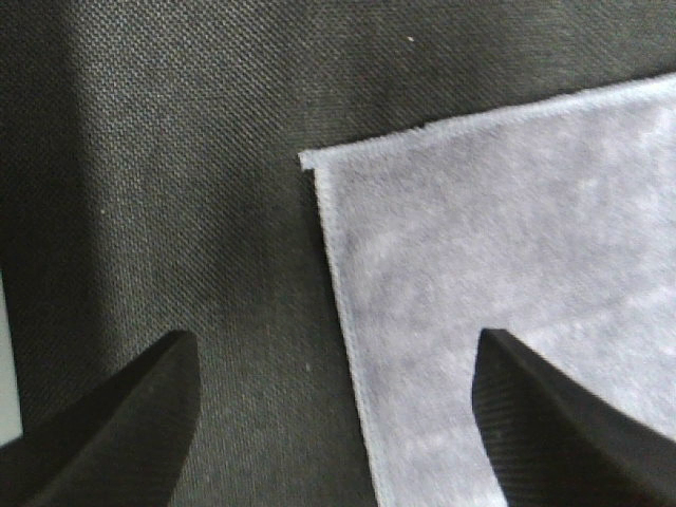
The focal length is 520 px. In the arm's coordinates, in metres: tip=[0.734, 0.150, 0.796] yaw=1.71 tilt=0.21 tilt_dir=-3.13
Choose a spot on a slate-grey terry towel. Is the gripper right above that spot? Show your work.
Slate-grey terry towel: at (524, 219)
Spot straight below the gripper: (327, 291)
Offset right in the image ≈ 0.067 m
Offset up in the image ≈ 0.027 m
Image right, in the arm's axes = (cos(yaw), sin(yaw)) = (cos(1.71), sin(1.71)) = (-0.139, 0.990)
Image up, in the arm's axes = (-sin(yaw), cos(yaw)) = (-0.990, -0.139)
Move = offset right · image right + offset up · image up = 0.067 · (-0.139, 0.990) + 0.027 · (-0.990, -0.139) = (-0.036, 0.063) m
Goal = tip + move = (0.734, 0.150) + (-0.036, 0.063) = (0.698, 0.213) m
Distance to move = √((-0.036)² + 0.063²) = 0.073 m
Lined up (within 0.02 m)? 0.073 ≥ 0.02, so no
